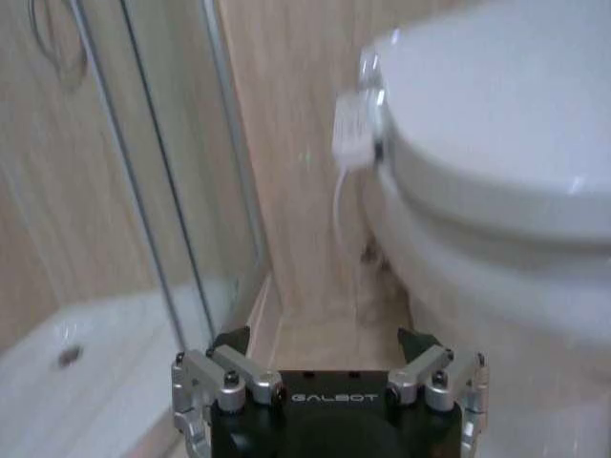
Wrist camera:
Q: How far away does the point at 588,370 sit from the point where this was shot?
A: 23.8 cm
Q: whether the point at 177,316 is farther from the viewer than the point at 78,251
A: no
Q: From the camera, how far is the point at 285,415?
A: 11.8 cm
Q: between the point at 459,112 and the point at 206,122 which is further from camera
A: the point at 206,122
Q: Say the depth of the point at 318,127.
A: 84.6 cm
Q: The point at 206,122 and the point at 588,370: distance?
A: 86.1 cm
